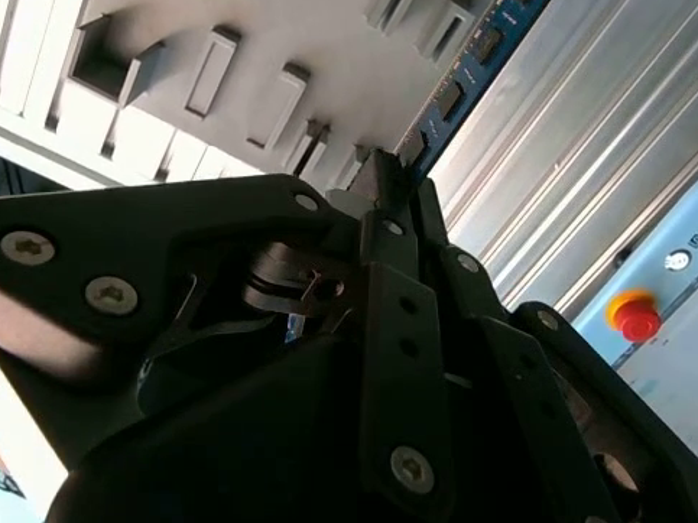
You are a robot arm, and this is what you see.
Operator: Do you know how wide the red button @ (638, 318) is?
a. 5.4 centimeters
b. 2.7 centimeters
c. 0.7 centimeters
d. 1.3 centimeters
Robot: b
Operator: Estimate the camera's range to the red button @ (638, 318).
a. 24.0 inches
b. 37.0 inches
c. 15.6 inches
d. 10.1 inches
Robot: c
